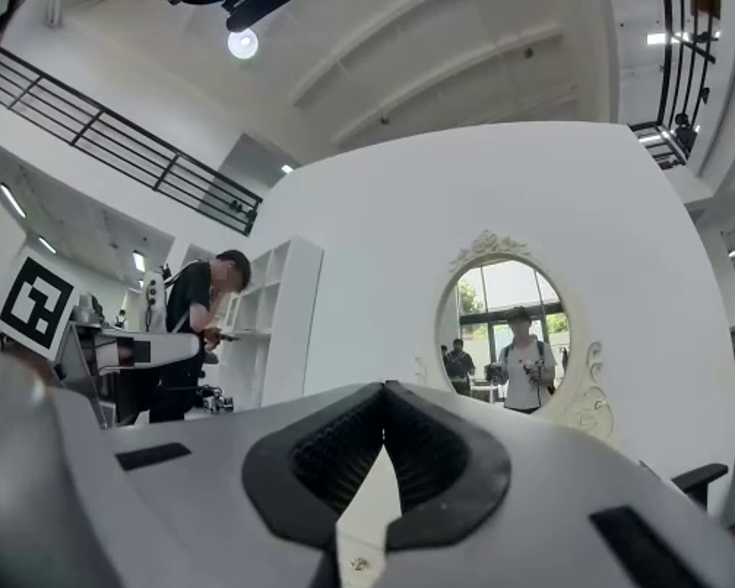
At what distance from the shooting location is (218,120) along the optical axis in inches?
126.89

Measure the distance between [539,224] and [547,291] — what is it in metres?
0.258

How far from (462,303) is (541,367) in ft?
1.190

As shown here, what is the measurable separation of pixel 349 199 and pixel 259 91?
188.08 inches

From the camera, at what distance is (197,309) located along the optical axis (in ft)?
3.240

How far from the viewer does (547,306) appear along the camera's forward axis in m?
0.609

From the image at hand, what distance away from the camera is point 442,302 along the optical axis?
0.825 m

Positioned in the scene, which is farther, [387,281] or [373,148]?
[373,148]

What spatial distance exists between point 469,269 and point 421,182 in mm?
630

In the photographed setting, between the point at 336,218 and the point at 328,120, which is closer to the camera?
the point at 336,218

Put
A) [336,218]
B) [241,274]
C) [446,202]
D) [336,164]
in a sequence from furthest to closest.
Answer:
[336,164]
[336,218]
[241,274]
[446,202]

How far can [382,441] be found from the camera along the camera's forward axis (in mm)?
106

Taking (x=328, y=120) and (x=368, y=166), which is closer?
(x=368, y=166)

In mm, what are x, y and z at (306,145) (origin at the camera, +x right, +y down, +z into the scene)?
(-1460, -3342, 4344)

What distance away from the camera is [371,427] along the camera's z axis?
0.327 feet

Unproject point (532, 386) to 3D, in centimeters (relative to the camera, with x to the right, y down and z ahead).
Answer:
(51.9, 31.0, 58.0)

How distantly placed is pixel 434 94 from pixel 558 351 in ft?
16.579

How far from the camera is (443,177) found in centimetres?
103.0

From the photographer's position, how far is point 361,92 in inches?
140.02

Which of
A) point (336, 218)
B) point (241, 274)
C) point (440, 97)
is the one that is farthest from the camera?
point (440, 97)

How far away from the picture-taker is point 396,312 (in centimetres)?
98.6

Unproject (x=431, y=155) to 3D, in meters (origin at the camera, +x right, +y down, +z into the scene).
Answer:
(0.377, -0.822, 1.135)

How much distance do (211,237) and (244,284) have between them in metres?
2.348
